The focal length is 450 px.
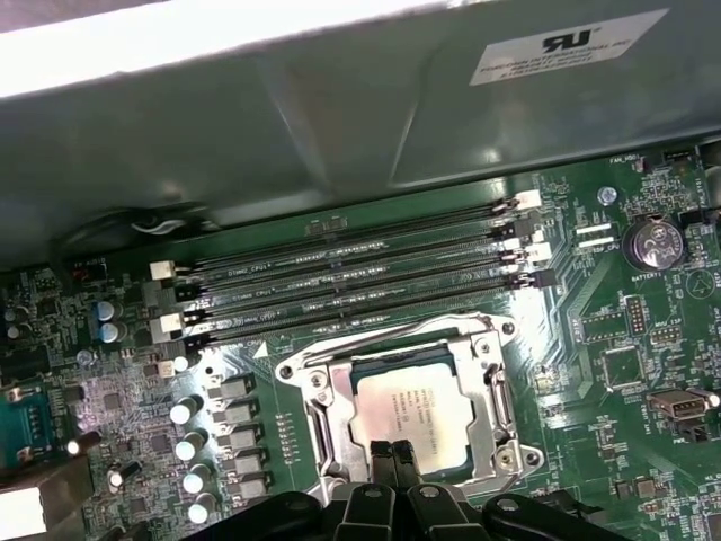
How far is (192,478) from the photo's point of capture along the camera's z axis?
0.585 ft

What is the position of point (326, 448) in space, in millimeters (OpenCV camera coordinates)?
(-14, 70, 182)

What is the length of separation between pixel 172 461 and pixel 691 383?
221 mm

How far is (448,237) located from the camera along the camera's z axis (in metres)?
0.18

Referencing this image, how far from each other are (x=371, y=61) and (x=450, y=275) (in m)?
0.12

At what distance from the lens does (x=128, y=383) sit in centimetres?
18.6

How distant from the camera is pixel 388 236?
18.5cm

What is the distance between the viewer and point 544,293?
18.7 centimetres

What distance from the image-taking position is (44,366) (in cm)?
18.6

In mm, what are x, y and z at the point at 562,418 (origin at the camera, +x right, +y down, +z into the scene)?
(86, 60, 187)

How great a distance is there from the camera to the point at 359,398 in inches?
7.08

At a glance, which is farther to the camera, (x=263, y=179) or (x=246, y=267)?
(x=246, y=267)

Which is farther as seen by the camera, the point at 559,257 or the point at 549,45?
the point at 559,257

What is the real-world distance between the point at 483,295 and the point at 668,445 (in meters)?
0.10

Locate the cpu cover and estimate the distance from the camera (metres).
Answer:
(496,396), 0.180 metres

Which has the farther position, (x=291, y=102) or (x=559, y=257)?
(x=559, y=257)

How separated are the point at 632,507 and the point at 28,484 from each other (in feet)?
0.78

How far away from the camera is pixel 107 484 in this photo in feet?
0.61
